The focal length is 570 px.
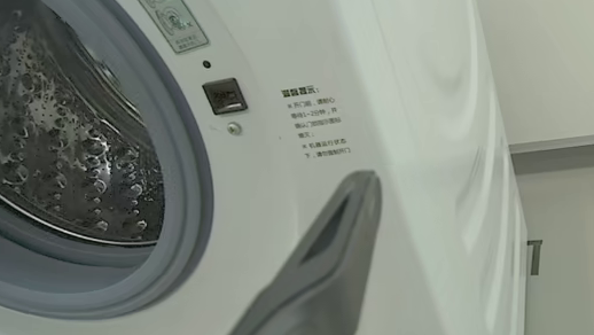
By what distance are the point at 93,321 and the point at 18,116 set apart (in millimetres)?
295

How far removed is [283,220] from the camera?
408mm

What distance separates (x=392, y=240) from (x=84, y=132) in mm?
577

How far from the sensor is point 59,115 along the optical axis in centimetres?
80.8

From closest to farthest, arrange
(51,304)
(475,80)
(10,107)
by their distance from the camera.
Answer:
(51,304) → (475,80) → (10,107)

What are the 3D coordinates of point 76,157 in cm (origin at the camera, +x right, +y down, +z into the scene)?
(-26.4, -1.1, 81.2)

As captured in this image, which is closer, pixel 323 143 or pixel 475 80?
pixel 323 143

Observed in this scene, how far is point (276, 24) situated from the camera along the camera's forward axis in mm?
327

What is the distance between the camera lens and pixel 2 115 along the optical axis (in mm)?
722

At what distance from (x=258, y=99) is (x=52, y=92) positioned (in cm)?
48.3

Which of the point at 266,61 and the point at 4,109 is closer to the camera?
the point at 266,61

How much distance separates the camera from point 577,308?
720 millimetres

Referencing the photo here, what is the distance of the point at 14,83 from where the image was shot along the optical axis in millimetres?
727

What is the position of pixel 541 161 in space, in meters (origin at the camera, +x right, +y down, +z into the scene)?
(0.486, -0.015, 1.074)

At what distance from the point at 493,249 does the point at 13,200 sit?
1.604 ft

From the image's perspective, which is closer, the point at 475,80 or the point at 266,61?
the point at 266,61

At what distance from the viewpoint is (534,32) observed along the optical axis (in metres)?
0.884

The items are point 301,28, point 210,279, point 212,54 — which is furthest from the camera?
point 210,279

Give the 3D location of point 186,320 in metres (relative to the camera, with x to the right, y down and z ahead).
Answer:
(-0.088, 0.127, 0.512)

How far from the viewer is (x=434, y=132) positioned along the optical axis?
44.0cm

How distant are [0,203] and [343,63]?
45.0cm

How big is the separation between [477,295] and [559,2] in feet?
1.910

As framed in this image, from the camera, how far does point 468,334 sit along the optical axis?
445mm
